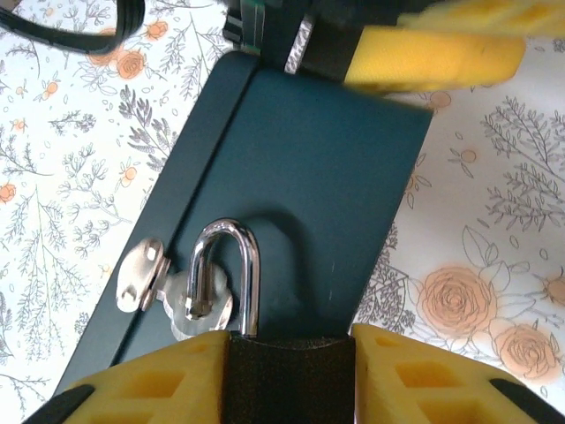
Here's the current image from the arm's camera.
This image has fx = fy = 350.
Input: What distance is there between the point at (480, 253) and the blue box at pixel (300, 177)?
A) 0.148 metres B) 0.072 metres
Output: A)
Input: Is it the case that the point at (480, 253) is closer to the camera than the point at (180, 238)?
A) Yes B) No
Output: B)
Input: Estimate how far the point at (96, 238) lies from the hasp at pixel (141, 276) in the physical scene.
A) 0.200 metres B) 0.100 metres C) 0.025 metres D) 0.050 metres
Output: A)
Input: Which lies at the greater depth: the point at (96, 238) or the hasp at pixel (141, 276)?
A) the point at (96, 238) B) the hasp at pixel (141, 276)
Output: A)
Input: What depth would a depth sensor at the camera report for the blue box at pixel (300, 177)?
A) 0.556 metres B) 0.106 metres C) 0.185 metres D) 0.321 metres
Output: B)
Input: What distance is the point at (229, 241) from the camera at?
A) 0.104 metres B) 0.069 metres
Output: A)
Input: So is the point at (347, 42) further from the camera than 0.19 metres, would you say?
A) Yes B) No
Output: B)
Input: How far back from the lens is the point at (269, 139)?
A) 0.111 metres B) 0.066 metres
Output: A)
